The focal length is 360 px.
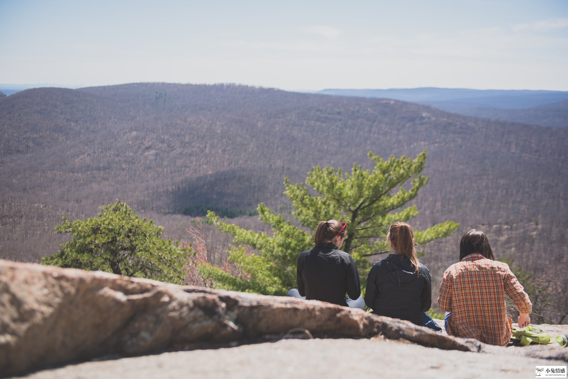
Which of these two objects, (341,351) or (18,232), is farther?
(18,232)

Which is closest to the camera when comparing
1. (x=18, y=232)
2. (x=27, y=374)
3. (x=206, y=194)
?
(x=27, y=374)

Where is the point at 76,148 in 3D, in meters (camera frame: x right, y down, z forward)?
(-26.73, -5.34, 46.81)

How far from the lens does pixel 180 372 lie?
169 centimetres

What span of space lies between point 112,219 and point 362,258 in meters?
6.40

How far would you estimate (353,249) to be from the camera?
35.6 feet

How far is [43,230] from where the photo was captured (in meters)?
22.5

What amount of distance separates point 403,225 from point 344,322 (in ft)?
3.77

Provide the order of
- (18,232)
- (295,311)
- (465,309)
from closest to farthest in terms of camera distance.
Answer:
(295,311), (465,309), (18,232)

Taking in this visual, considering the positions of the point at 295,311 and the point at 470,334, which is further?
the point at 470,334

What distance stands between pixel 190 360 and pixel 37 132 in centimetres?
4455

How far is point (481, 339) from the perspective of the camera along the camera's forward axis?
10.1 ft

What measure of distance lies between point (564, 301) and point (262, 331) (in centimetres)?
1724

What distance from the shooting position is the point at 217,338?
2127 millimetres

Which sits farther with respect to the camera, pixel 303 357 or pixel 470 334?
pixel 470 334

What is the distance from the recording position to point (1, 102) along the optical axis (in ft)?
110

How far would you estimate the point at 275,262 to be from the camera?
35.3 feet

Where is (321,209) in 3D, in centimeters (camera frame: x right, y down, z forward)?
(102, 54, 1003)

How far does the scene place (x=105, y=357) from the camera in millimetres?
1809

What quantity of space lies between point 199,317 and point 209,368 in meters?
0.39

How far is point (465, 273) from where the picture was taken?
299 cm

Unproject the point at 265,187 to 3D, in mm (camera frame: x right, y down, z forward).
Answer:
(-3649, -424, 70688)

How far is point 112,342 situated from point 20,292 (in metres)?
0.53
